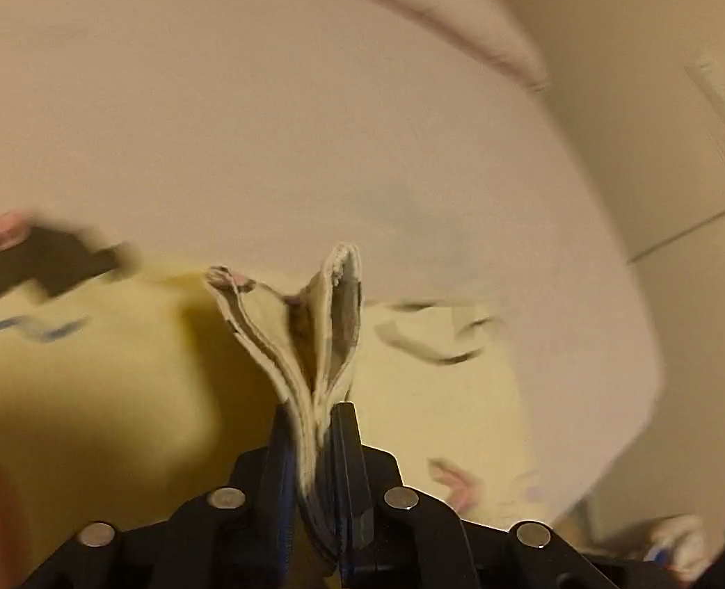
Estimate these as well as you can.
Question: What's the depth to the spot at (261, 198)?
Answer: Roughly 21.4 cm

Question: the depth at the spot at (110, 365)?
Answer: Roughly 12.4 cm

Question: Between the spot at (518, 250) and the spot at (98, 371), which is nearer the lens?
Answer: The spot at (98, 371)

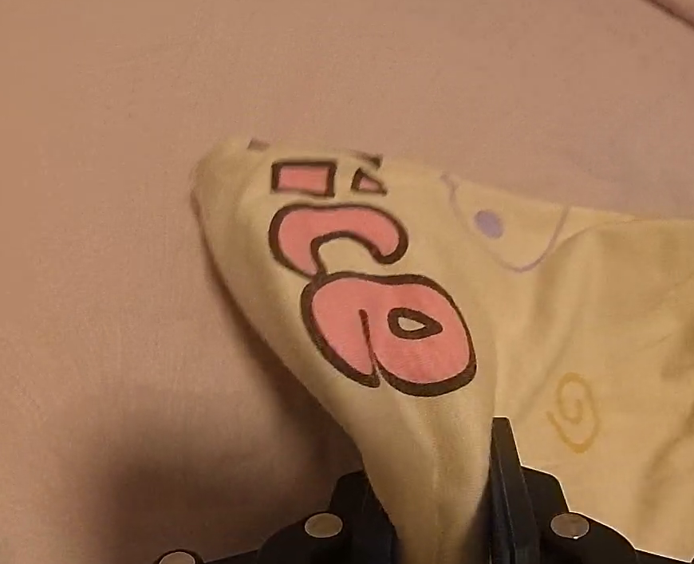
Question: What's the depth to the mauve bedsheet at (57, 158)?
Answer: Roughly 17.8 cm

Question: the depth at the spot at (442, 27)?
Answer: Roughly 29.1 cm

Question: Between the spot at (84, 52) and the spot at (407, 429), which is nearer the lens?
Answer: The spot at (407, 429)

